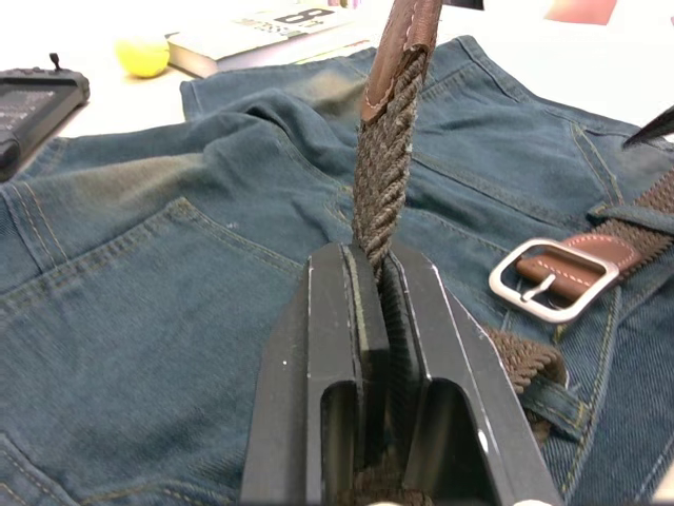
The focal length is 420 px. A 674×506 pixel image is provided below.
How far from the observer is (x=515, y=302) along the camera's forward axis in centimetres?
19.7

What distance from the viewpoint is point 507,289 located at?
20.4 centimetres

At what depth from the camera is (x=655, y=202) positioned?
23.9cm

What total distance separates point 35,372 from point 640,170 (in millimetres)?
397

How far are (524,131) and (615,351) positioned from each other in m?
0.248

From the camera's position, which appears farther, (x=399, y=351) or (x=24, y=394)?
(x=24, y=394)

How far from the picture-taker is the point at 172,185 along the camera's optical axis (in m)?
0.258

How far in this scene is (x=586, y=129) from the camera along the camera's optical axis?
0.354 metres

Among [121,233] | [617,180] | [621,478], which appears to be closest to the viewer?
[621,478]

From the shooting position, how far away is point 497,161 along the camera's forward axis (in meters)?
0.332

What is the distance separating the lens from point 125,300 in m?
0.213

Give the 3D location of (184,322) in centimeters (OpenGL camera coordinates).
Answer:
(-7.4, -3.5, -20.6)

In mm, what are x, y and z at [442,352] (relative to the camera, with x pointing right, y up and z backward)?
(16, -15, -60)

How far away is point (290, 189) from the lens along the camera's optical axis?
0.292m

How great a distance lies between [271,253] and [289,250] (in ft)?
0.035

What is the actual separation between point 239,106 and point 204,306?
7.51 inches

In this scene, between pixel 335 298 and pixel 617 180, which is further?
pixel 617 180

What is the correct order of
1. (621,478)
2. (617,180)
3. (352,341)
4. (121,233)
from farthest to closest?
(617,180)
(121,233)
(621,478)
(352,341)

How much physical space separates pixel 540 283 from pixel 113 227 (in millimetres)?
231

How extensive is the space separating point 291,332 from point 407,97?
5.0 cm

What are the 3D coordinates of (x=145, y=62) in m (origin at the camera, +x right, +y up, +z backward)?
(-0.235, 0.236, -0.518)

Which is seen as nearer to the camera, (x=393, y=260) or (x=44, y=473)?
(x=393, y=260)

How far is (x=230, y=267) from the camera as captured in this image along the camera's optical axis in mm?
234
